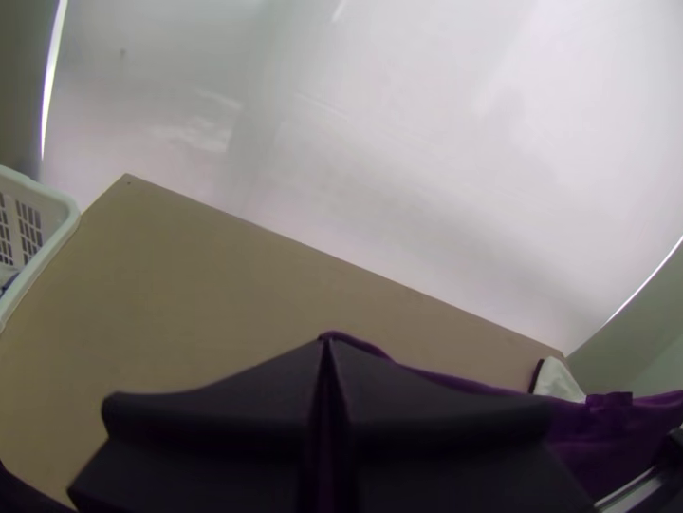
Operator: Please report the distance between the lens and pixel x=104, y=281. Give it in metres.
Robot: About 0.333 metres
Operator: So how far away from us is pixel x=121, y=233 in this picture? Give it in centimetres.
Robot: About 39.8 centimetres
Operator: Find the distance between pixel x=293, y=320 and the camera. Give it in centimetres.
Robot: About 45.0 centimetres
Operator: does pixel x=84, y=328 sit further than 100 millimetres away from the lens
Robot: Yes
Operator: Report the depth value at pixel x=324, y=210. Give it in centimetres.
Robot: About 67.7 centimetres
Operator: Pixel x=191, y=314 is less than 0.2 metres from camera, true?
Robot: No
